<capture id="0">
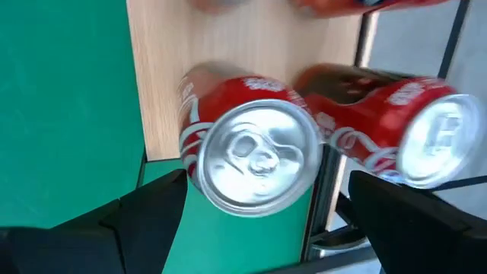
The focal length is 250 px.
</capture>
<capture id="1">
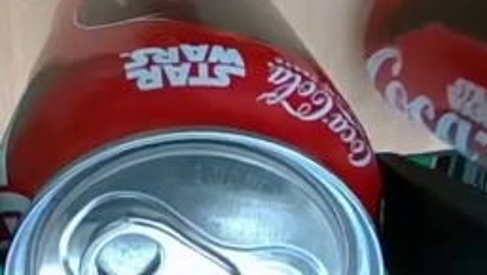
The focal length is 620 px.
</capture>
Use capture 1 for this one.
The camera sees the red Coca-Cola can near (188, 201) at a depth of 9.3 centimeters.
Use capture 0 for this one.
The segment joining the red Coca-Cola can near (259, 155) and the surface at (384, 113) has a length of 7.7 centimeters.
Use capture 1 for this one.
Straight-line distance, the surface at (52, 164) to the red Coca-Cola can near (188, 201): 2.1 centimeters.
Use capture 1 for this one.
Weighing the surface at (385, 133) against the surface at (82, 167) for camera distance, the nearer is the surface at (82, 167).
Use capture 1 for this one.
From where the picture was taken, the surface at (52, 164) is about 8.8 centimeters away.
